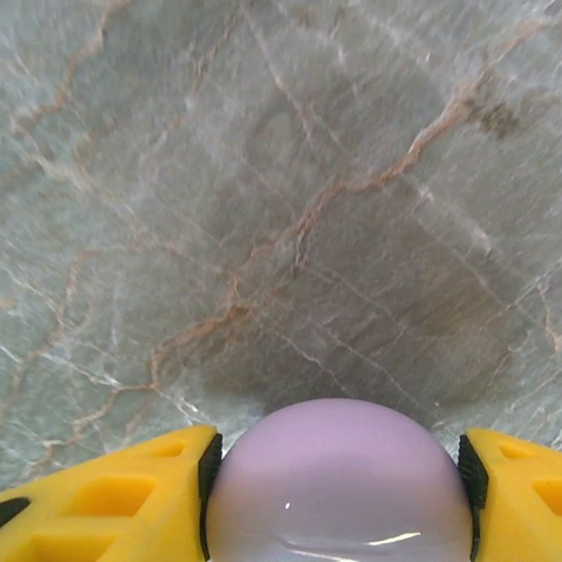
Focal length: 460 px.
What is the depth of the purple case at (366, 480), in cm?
8.0
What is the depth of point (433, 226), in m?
0.093
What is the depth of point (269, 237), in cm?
9.5
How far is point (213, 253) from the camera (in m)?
0.097
